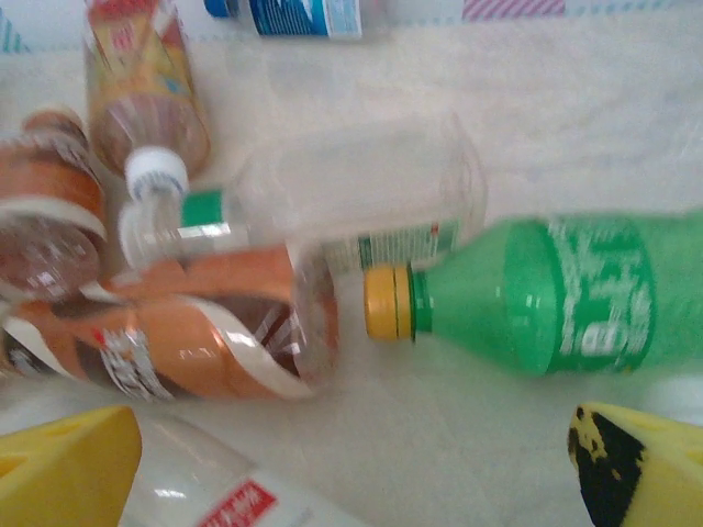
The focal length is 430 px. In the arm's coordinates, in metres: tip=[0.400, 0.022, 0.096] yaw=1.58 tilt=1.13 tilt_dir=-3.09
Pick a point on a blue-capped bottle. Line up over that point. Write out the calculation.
Blue-capped bottle: at (327, 19)
Where the gripper would land: (371, 501)
Error right in the image ≈ -0.020 m
Error up in the image ≈ 0.328 m
Image right, in the arm's axes = (cos(yaw), sin(yaw)) = (cos(1.58), sin(1.58)) = (-0.009, 1.000)
Image up, in the arm's axes = (-sin(yaw), cos(yaw)) = (-1.000, -0.009)
Move = error right × image right + error up × image up = -0.020 × (-0.009, 1.000) + 0.328 × (-1.000, -0.009) = (-0.328, -0.023) m
Goal = tip + move = (0.400, 0.022) + (-0.328, -0.023) = (0.072, -0.001) m
Distance to move = √((-0.328)² + (-0.023)²) = 0.329 m
Lined up before the move (within 0.02 m)? 0.329 ≥ 0.02, so no
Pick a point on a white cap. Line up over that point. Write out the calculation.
White cap: at (155, 169)
Where the gripper would land: (371, 501)
Error right in the image ≈ -0.104 m
Error up in the image ≈ 0.147 m
Image right, in the arm's axes = (cos(yaw), sin(yaw)) = (cos(1.58), sin(1.58)) = (-0.009, 1.000)
Image up, in the arm's axes = (-sin(yaw), cos(yaw)) = (-1.000, -0.009)
Move = error right × image right + error up × image up = -0.104 × (-0.009, 1.000) + 0.147 × (-1.000, -0.009) = (-0.146, -0.105) m
Goal = tip + move = (0.400, 0.022) + (-0.146, -0.105) = (0.254, -0.083) m
Distance to move = √((-0.146)² + (-0.105)²) = 0.180 m
Lined up before the move (within 0.02 m)? 0.180 ≥ 0.02, so no
